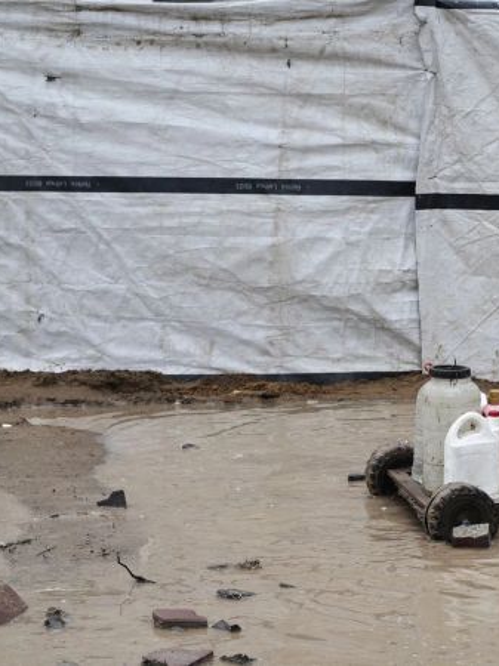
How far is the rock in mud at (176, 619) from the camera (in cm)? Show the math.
Edges: (151, 618), (207, 618)
Real span ~ 16.3 cm
Span in pixels = 207 - 151 = 56 px
Focal length ~ 2980 px
Depth = focal length * real span / span in pixels = 2980 * 16.3 / 56 = 867.4 cm
